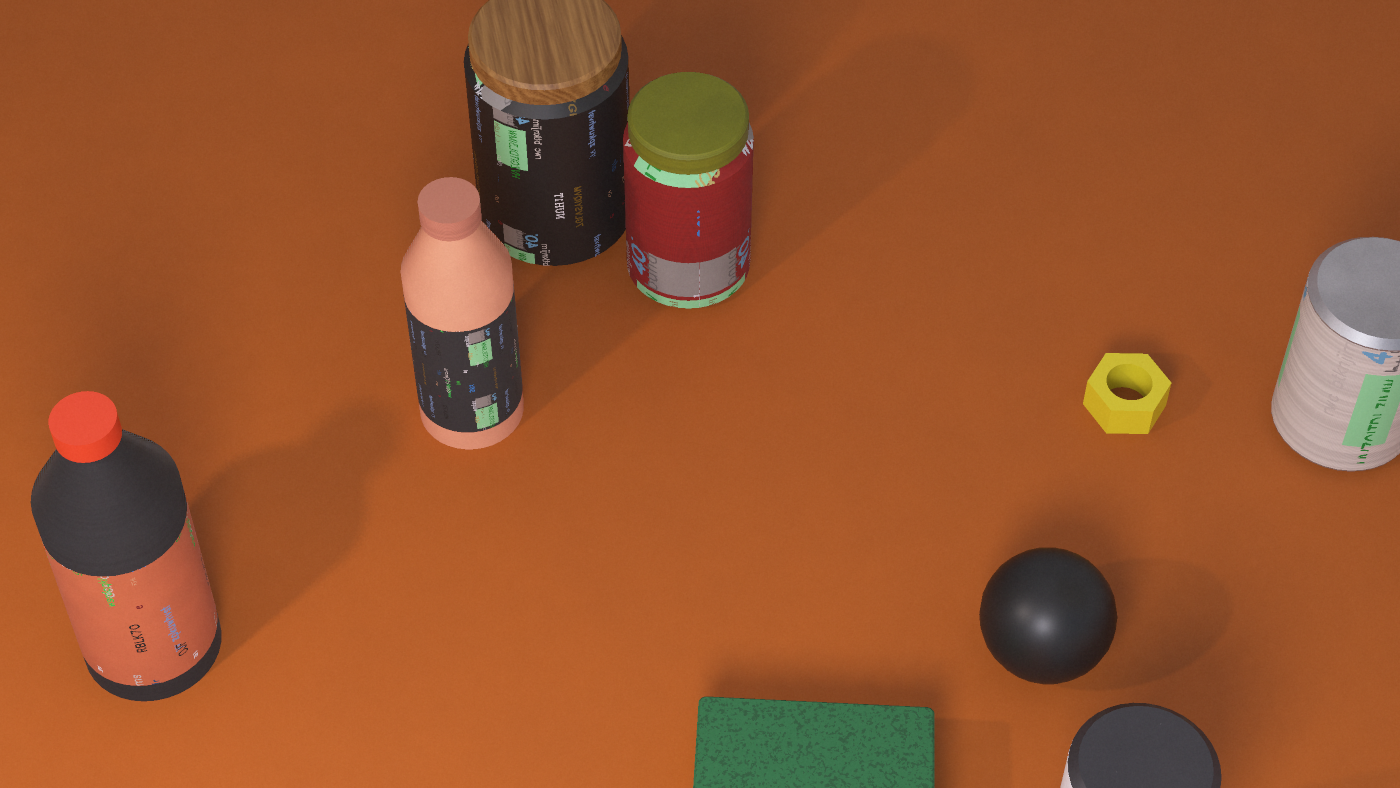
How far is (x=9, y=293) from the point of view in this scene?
56.06 inches

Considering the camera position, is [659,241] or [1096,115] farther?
[1096,115]

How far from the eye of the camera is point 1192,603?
4.274 ft

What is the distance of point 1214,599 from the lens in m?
1.30

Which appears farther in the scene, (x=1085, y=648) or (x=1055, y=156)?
(x=1055, y=156)

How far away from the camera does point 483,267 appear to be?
1.26m

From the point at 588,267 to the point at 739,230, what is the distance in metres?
0.10

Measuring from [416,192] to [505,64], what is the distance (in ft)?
0.53

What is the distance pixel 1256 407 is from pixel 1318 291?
111 mm

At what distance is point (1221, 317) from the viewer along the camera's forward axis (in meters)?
1.42

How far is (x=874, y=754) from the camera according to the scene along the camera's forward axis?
3.958ft

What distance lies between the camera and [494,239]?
127.4 centimetres

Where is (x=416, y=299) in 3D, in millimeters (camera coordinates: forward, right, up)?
(1272, -140, 47)

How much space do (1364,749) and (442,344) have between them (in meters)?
0.49

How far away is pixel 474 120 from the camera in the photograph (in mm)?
1370

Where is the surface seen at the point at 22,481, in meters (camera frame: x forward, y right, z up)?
(1.347, -0.354, -0.046)
